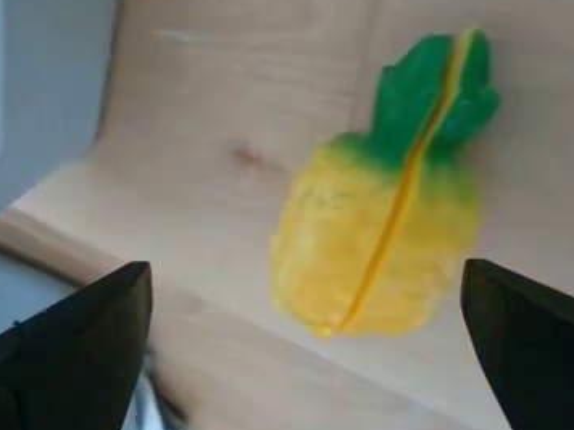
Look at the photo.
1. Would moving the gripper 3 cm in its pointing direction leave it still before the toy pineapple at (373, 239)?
no
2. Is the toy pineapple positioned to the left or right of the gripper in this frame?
right
